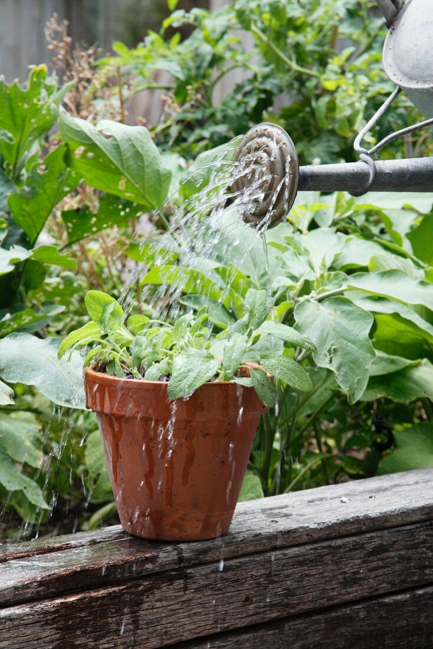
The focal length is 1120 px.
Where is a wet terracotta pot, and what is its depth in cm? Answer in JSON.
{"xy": [174, 454], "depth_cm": 90.6}
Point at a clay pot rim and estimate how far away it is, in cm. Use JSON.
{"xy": [158, 383], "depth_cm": 89.6}
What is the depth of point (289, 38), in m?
1.87
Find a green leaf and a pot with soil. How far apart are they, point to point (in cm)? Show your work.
Green leaf: pixel (117, 160), depth ≈ 126.1 cm
Pot with soil: pixel (181, 409), depth ≈ 89.4 cm
Offset across the image ≈ 26.6 cm
Depth offset = 126.1 − 89.4 = 36.7 cm
Distance = √(offset across the image² + depth offset²) = √(26.6² + 36.7²) = 45.3 cm
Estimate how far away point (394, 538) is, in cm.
104.0
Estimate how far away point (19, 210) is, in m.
1.25
